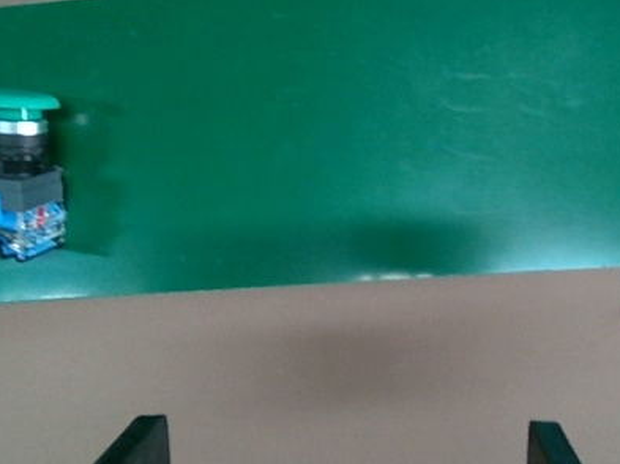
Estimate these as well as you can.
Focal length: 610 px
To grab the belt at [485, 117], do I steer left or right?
Should be right.

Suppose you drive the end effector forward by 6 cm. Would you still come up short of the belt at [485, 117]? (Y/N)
Y

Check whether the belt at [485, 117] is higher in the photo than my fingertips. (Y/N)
Y.

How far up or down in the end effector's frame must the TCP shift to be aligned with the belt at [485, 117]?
Shift 9.0 cm up.

